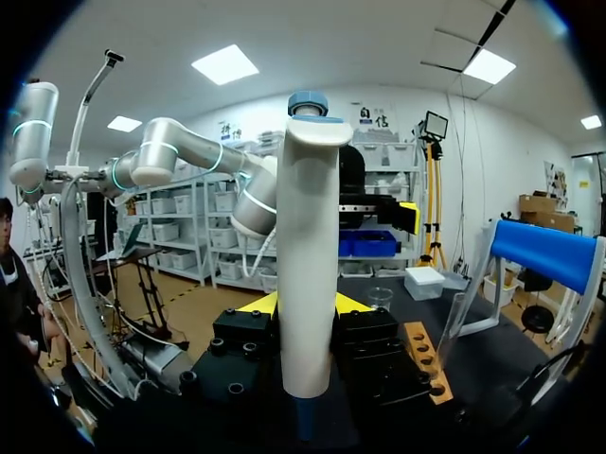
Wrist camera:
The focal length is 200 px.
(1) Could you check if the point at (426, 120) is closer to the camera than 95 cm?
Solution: No.
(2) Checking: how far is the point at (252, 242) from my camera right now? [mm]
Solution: 2134
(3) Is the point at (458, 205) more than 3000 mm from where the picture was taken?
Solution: No.
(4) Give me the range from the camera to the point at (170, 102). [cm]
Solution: 205.5
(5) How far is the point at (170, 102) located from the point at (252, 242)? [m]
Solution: 2.455
